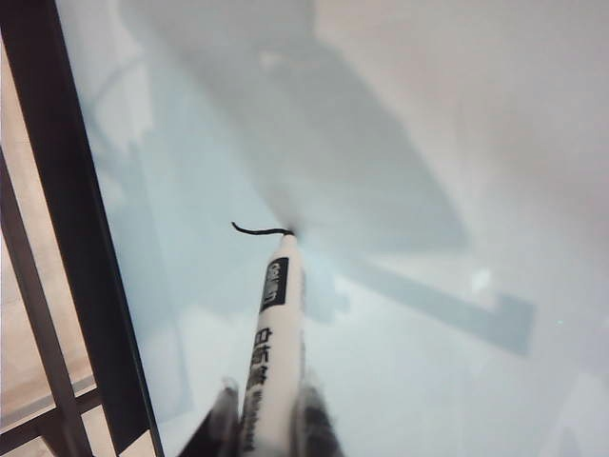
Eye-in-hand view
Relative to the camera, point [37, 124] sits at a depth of 30.4 cm.
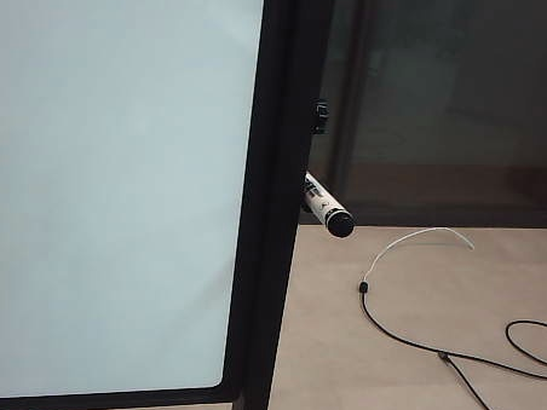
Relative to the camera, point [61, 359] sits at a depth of 39.9 cm.
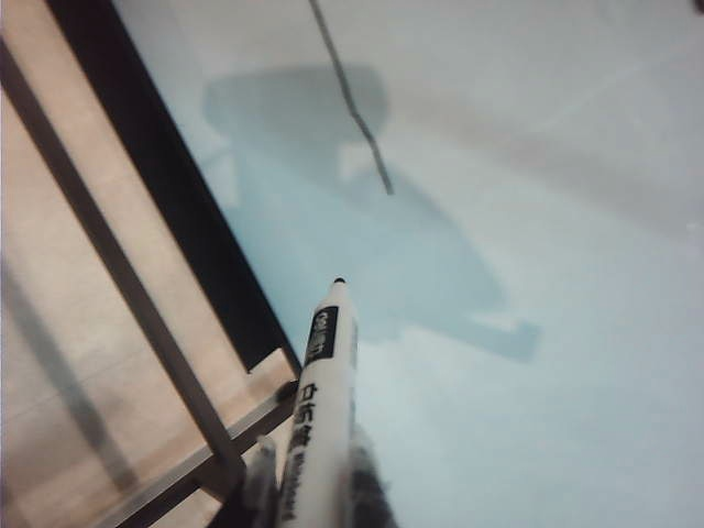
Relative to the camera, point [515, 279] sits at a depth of 19.0 cm.
